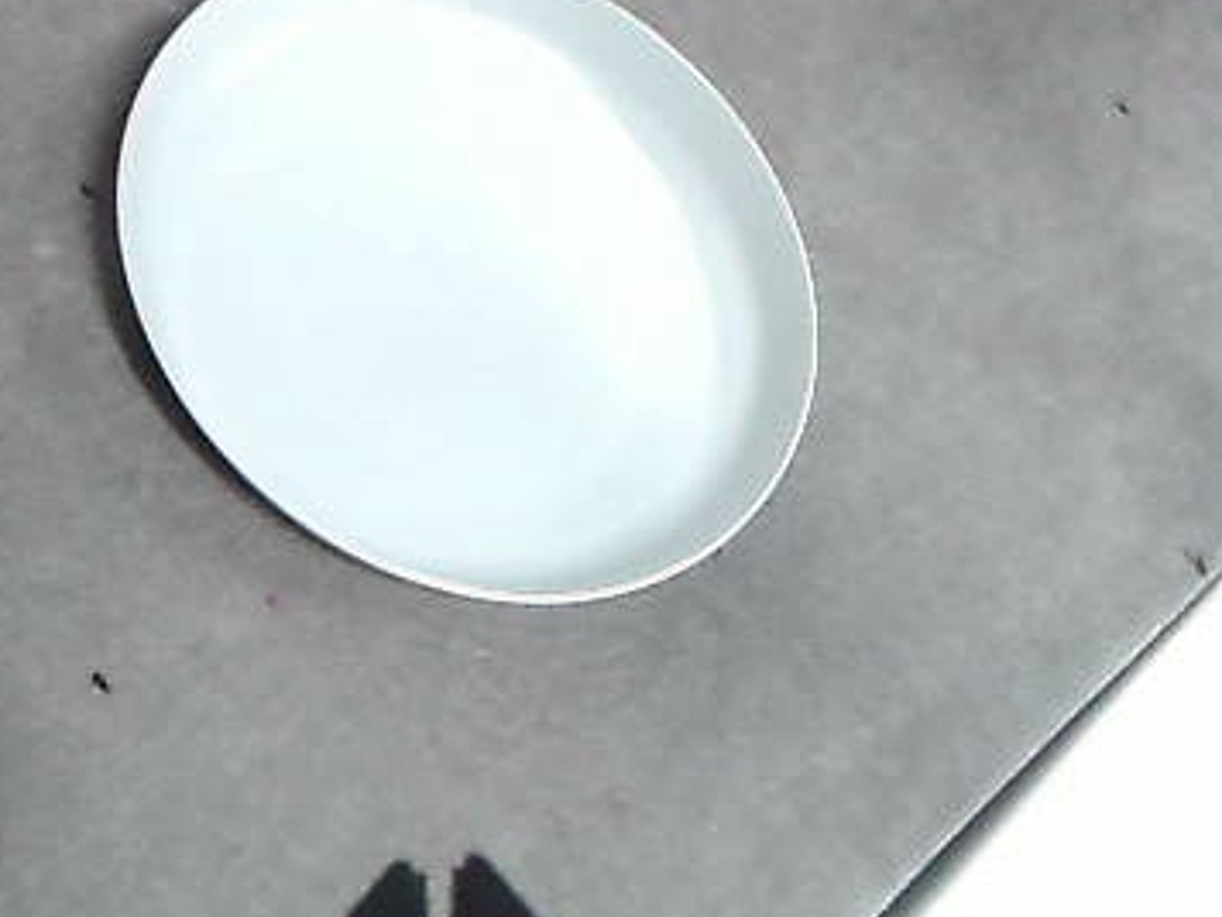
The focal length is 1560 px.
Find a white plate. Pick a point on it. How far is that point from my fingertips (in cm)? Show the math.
Where the fingertips would meet: pixel (453, 906), depth: about 12.3 cm
White plate: pixel (471, 279), depth: about 40.5 cm
Forward = object depth - fingertip depth = 40.5 - 12.3 = 28.2 cm
Right of the fingertips: about 0.7 cm
Down from the fingertips: about -9.5 cm
Distance = sqrt(forward^2 + right^2 + down^2) = sqrt(28.2^2 + 0.7^2 + (-9.5)^2) = 29.8 cm
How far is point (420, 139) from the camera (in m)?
0.414
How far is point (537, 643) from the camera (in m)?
0.378
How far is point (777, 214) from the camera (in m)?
0.430
